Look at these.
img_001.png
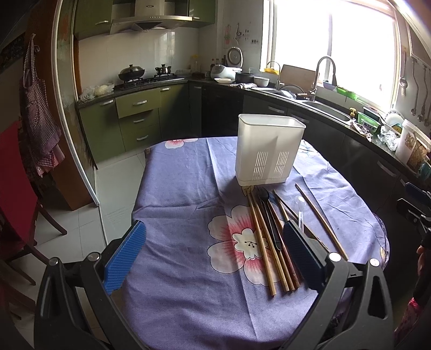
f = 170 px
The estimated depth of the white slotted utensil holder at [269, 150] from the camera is 334 mm.
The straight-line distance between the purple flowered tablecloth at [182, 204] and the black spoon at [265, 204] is 177 mm.
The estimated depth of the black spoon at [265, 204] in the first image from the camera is 343 mm.
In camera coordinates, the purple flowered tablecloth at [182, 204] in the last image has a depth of 345 mm.
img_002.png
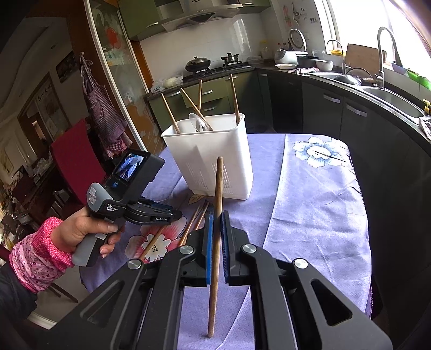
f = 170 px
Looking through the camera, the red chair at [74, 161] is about 922 mm away.
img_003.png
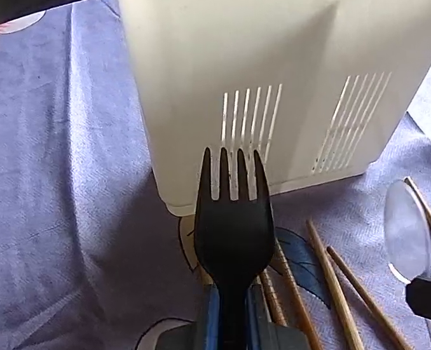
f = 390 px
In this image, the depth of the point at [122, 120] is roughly 267 mm.
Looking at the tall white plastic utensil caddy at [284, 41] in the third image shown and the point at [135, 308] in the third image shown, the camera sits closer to the tall white plastic utensil caddy at [284, 41] in the third image shown.
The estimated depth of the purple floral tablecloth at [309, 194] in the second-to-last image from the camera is 289 mm.
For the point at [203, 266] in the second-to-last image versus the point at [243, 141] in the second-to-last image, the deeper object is the point at [243, 141] in the second-to-last image.
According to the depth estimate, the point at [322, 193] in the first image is 375 mm from the camera.
